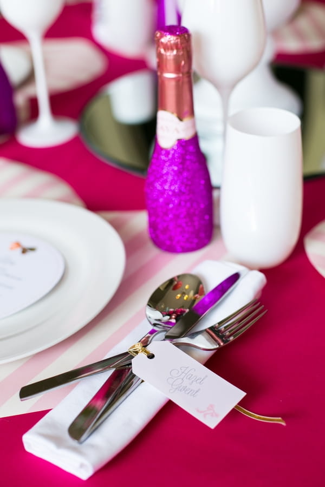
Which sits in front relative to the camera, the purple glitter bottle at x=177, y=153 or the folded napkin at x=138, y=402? The folded napkin is closest.
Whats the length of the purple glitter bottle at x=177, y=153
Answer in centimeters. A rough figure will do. About 20 cm, I think.
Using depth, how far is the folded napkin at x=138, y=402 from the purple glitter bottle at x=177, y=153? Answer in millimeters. They're about 233 mm apart.
